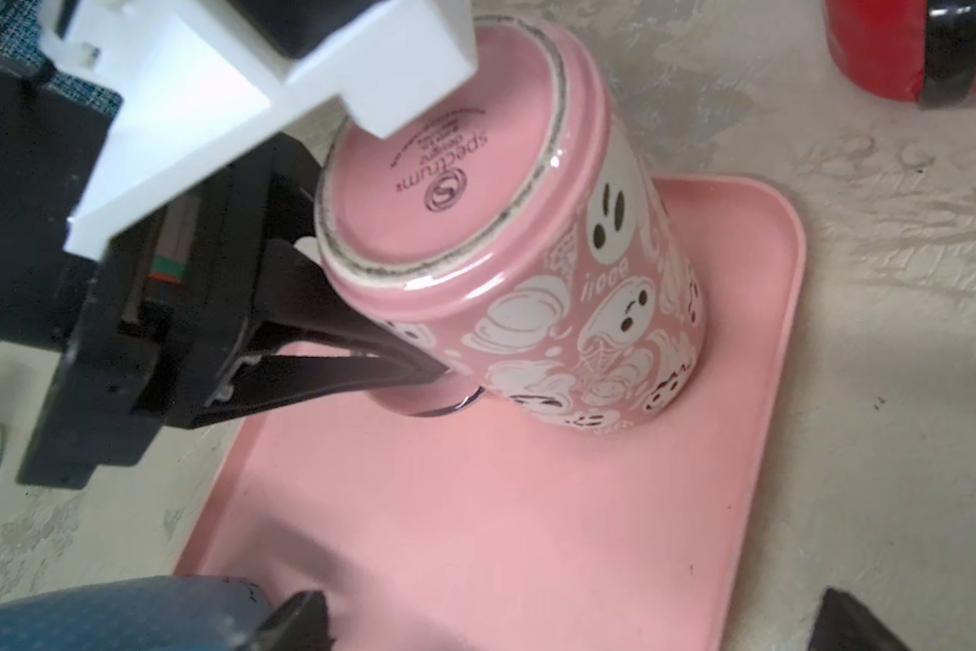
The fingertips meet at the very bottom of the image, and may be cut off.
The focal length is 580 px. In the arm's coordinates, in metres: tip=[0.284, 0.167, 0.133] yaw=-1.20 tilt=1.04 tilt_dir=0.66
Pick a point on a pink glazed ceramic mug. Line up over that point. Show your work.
Pink glazed ceramic mug: pixel (493, 225)
Where the gripper would land: (719, 637)
Gap right in the picture: about -0.011 m
Gap up in the picture: about 0.072 m
Picture right, in the arm's axes = (cos(yaw), sin(yaw)) = (cos(-1.20), sin(-1.20)) = (0.362, -0.932)
Picture up, in the arm's axes = (-sin(yaw), cos(yaw)) = (0.932, 0.362)
Move = gap right * picture right + gap up * picture up = -0.011 * (0.362, -0.932) + 0.072 * (0.932, 0.362) = (0.063, 0.036) m
Target = tip + move = (0.284, 0.167) + (0.063, 0.036) = (0.347, 0.203) m
Distance to move = sqrt(0.063^2 + 0.036^2) = 0.073 m
Lined up before the move (within 0.02 m)? 0.073 >= 0.02, so no
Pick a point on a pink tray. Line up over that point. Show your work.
Pink tray: pixel (521, 558)
Where the gripper would land: (719, 637)
Gap right in the picture: about -0.076 m
Gap up in the picture: about 0.026 m
Picture right, in the arm's axes = (cos(yaw), sin(yaw)) = (cos(-1.20), sin(-1.20)) = (0.362, -0.932)
Picture up, in the arm's axes = (-sin(yaw), cos(yaw)) = (0.932, 0.362)
Move = gap right * picture right + gap up * picture up = -0.076 * (0.362, -0.932) + 0.026 * (0.932, 0.362) = (-0.003, 0.080) m
Target = tip + move = (0.284, 0.167) + (-0.003, 0.080) = (0.281, 0.247) m
Distance to move = sqrt((-0.003)^2 + 0.080^2) = 0.080 m
Lined up before the move (within 0.02 m)? 0.080 >= 0.02, so no
